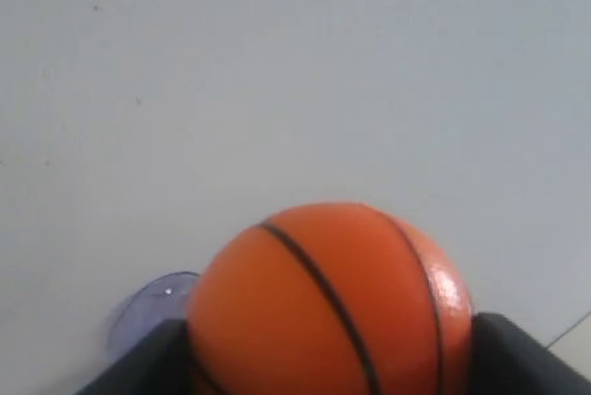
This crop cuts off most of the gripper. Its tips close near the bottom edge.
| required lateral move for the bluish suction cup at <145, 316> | left |
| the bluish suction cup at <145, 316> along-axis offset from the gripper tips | 0.08 m |
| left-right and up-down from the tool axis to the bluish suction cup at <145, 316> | 0.06 m left and 0.03 m down |
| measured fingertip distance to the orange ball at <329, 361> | 0.02 m |
